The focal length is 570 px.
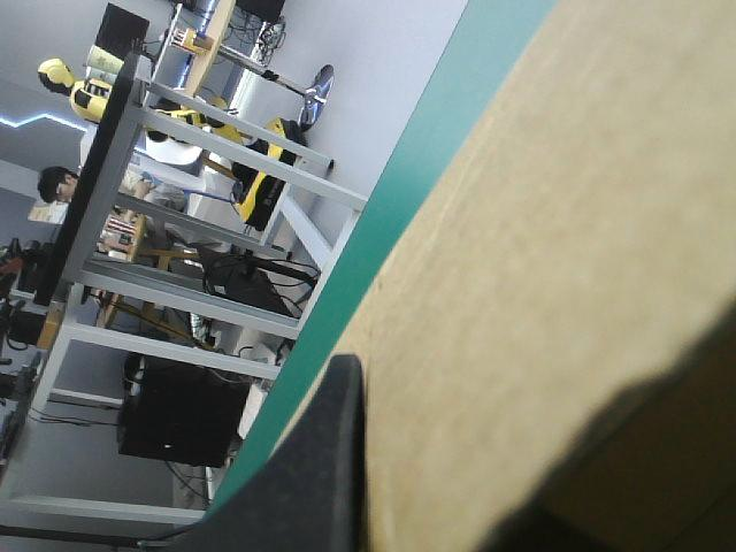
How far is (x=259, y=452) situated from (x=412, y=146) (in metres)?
0.374

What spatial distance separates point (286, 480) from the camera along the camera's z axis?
74 mm

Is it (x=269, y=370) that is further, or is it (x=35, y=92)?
(x=35, y=92)

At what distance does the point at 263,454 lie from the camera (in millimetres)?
623

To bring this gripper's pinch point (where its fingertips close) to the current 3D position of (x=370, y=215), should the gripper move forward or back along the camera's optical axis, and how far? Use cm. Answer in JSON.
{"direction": "forward", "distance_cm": 46.8}

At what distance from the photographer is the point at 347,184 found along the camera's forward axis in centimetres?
295.7

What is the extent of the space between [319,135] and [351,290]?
10.316 feet

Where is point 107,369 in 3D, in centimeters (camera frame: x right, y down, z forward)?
(-136.1, 65.1, 304.9)

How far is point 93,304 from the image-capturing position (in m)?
3.177

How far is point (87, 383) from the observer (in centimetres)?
292.3

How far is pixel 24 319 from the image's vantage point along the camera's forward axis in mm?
1967

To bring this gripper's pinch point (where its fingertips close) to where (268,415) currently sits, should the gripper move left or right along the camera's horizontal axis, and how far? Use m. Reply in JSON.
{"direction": "left", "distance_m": 0.110}

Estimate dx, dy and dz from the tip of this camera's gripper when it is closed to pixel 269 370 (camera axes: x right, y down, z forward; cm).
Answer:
(-37.9, 46.6, 217.1)

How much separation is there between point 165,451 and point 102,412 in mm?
675

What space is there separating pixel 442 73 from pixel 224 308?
183.3 centimetres

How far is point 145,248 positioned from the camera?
345.8cm

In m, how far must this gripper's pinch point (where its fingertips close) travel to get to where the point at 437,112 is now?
0.443

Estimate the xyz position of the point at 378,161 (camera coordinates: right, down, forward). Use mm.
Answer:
(74, -414, 2728)

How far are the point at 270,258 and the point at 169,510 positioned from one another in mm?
1312

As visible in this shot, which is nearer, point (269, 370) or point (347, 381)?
point (347, 381)

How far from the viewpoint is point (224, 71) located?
4.838 meters

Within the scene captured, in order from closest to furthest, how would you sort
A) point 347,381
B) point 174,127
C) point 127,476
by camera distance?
point 347,381 → point 174,127 → point 127,476

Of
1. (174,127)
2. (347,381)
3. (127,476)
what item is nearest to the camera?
(347,381)

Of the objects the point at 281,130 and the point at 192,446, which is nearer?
the point at 192,446

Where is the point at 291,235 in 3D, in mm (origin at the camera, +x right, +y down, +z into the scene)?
(-420, -72, 3309)

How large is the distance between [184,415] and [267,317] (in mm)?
555

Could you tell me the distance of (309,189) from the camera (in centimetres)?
215.9
